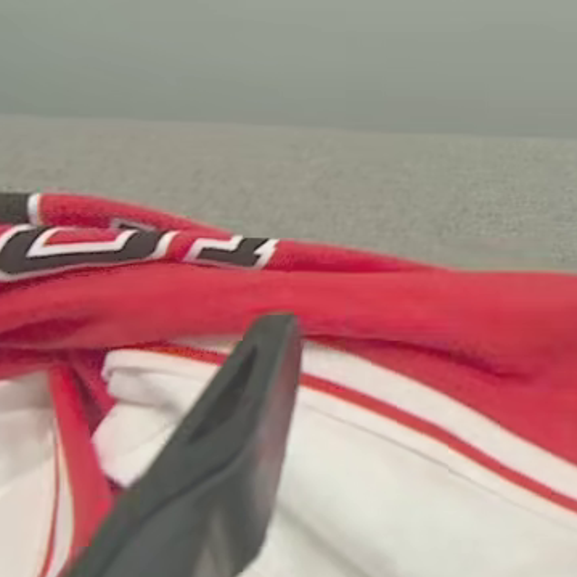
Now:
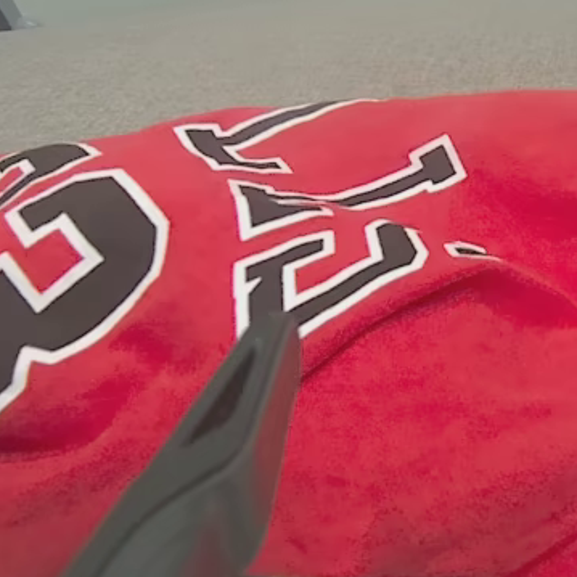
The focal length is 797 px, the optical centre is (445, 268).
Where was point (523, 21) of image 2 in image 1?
[193, 188]
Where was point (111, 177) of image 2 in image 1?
moved
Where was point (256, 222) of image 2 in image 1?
moved
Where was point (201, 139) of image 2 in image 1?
moved
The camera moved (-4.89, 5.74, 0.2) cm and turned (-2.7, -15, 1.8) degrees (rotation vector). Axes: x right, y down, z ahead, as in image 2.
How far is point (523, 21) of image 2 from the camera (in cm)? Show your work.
Same point in image 1: (193, 188)
Lens distortion: small
Without the rotation = (193, 188) rotated by (2.7, 15, -1.8) degrees = (406, 159)
Disparity in y = 159 − 21 = 138 px
Pixels from centre = 159 − 268 = -109 px
Depth = (focal length × move down − pixels from centre × move ahead) / disparity = (797 × 5.74 − (-109) × 0.2) / 138 = (4574.78 − (-21.8)) / 138 = 4596.58 / 138 = 33.3 cm
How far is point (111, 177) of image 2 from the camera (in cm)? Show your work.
Same point in image 1: it moved, so can't triangulate
Depth ≈ 17.8 cm
